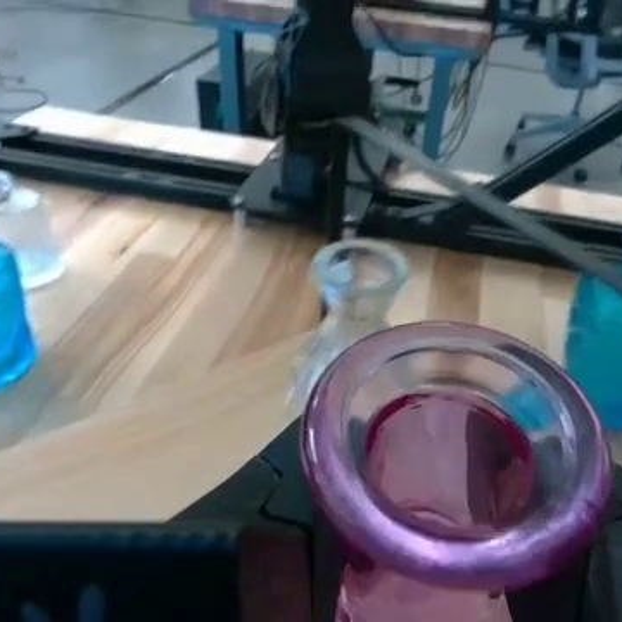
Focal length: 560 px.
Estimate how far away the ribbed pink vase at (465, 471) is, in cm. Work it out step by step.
True size ≈ 3.8 cm
Endpoints: (306, 471), (610, 471)
Apparent size = 610 - 306 = 304 px
Distance = focal length · true size / apparent size = 560 · 3.8 / 304 = 7.0 cm
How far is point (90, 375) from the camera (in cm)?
37.3
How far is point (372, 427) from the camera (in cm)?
7.3
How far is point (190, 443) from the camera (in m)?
0.282
